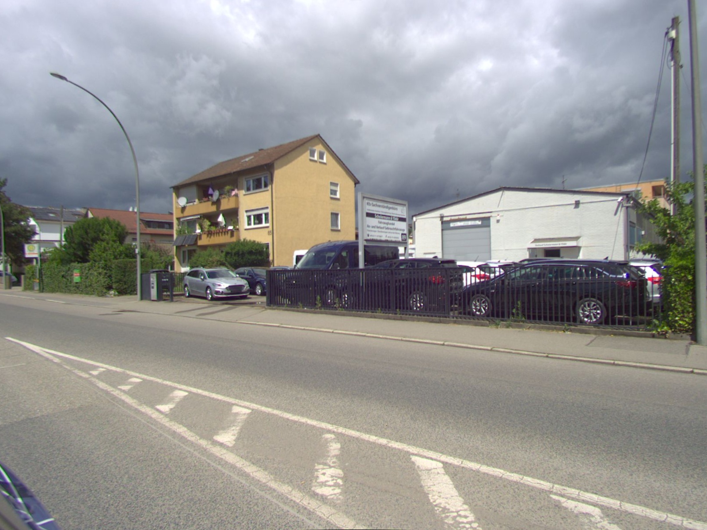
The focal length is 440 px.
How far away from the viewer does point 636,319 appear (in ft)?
33.8

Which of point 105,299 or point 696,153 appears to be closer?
point 696,153

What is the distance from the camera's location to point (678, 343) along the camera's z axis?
7751 mm

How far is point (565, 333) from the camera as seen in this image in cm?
917

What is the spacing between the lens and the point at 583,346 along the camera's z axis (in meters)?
7.94

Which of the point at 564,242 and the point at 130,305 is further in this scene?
the point at 564,242

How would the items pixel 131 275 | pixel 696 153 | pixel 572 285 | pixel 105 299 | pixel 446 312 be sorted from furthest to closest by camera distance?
pixel 131 275
pixel 105 299
pixel 446 312
pixel 572 285
pixel 696 153

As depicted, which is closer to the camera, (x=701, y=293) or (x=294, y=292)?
(x=701, y=293)

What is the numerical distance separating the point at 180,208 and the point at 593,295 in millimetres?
39373

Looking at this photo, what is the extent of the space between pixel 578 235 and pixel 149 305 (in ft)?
82.6

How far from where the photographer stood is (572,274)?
30.4 feet

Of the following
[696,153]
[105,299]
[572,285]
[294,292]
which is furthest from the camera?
[105,299]

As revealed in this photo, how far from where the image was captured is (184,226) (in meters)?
42.9

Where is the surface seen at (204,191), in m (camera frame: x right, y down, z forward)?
(-13.39, -6.41, 39.90)

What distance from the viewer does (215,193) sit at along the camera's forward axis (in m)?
37.3

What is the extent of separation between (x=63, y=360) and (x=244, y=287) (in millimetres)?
13133

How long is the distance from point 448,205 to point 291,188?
12.3m

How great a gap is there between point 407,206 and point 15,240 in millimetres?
49844

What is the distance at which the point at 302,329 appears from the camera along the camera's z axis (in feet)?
37.6

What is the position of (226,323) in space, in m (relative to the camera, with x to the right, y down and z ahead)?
(-3.73, 1.68, 13.00)

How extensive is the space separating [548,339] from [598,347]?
35.6 inches

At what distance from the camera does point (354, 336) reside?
10.1 m

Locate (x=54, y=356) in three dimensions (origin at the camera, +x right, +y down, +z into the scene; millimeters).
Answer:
(-5204, 1551, 7736)
